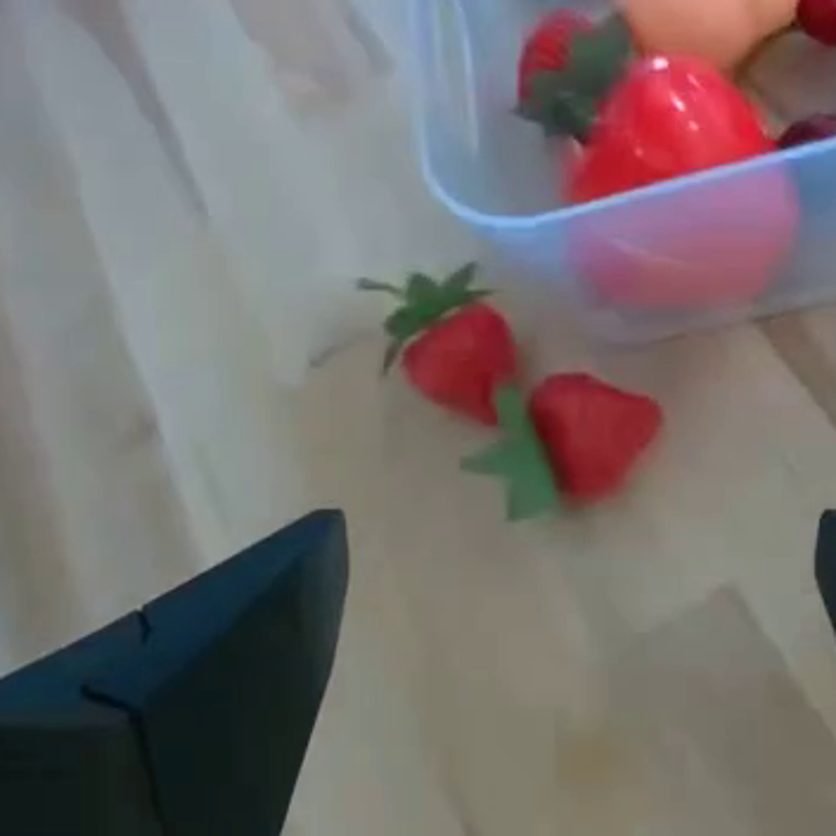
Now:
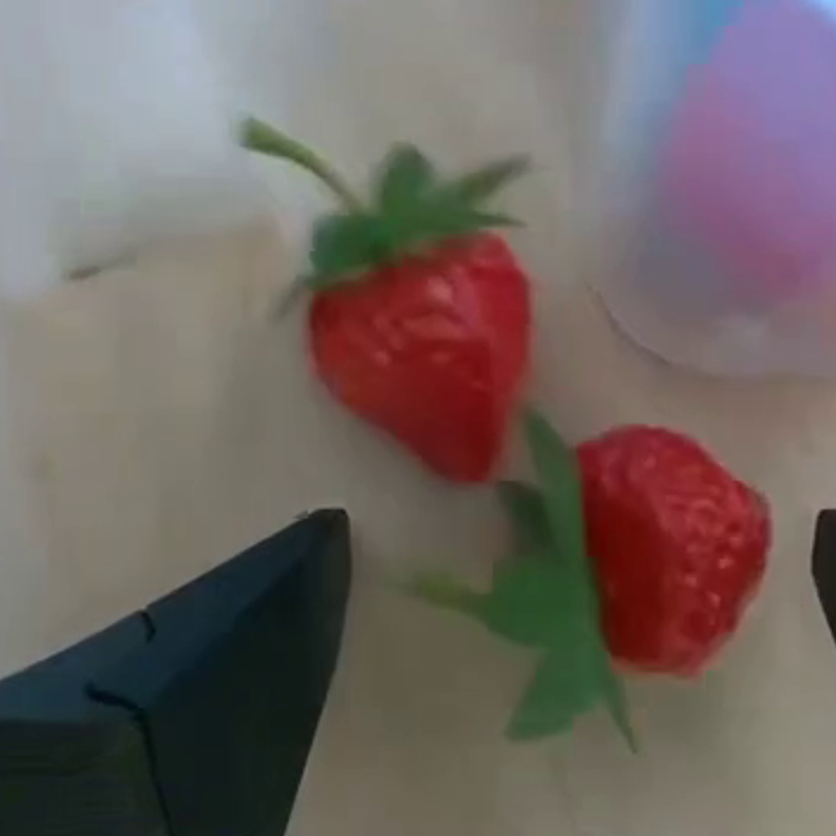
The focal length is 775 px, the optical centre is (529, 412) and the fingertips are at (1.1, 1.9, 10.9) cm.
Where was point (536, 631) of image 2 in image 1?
[504, 469]
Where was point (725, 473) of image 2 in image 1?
[613, 390]
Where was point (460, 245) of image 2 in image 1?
[461, 310]
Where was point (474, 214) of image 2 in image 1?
[468, 292]
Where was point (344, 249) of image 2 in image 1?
[405, 324]
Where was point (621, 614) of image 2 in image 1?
[565, 470]
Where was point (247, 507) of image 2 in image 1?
[400, 462]
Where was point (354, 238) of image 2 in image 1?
[407, 318]
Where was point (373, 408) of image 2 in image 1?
[441, 396]
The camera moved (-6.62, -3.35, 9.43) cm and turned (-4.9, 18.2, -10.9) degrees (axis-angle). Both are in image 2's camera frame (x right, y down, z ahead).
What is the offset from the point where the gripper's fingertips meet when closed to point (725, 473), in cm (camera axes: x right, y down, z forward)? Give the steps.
Match in image 1: (613, 390)
Lens distortion: small
Corrected for the turn = (613, 390) rotated by (4.9, -18.2, 10.9) degrees = (374, 315)
Parallax in x = 374 − 725 = -351 px
Pixels from centre = 374 − 529 = -155 px
Depth = (focal length × move right − pixels from centre × move ahead) ÷ parallax = (775 × (-6.62) − (-155) × 9.43) ÷ (-351) = (-5130.5 − (-1461.65)) ÷ (-351) = -3668.85 ÷ (-351) = 10.5 cm
Right of the camera = (x − centre x) × depth ÷ focal length = (725 − 529) × 10.5 ÷ 775 = 2.7 cm
Down from the camera = (y − centre y) × depth ÷ focal length = (473 − 412) × 10.5 ÷ 775 = 0.8 cm
Offset = (right, down, depth) − fingertips = (2.7, 0.8, 10.5) − (1.1, 1.9, 10.9) = (1.6, -1.1, -0.4) cm
If I closed now, would that point be between the fingertips? maybe
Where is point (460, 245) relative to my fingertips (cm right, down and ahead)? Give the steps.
Match in image 1: (461, 310)
Lens distortion: small
Corrected for the turn = (461, 310) rotated by (4.9, -18.2, 10.9) degrees = (225, 193)
Parallax in x = 225 − 460 = -235 px
Pixels from centre = 225 − 529 = -304 px
Depth = (focal length × move right − pixels from centre × move ahead) ÷ parallax = (775 × (-6.62) − (-304) × 9.43) ÷ (-235) = (-5130.5 − (-2866.72)) ÷ (-235) = -2263.78 ÷ (-235) = 9.6 cm
Right of the camera = (x − centre x) × depth ÷ focal length = (460 − 529) × 9.6 ÷ 775 = -0.9 cm
Down from the camera = (y − centre y) × depth ÷ focal length = (245 − 412) × 9.6 ÷ 775 = -2.1 cm
Offset = (right, down, depth) − fingertips = (-0.9, -2.1, 9.6) − (1.1, 1.9, 10.9) = (-2.0, -4.0, -1.3) cm
If I closed now, would that point be between the fingertips? no
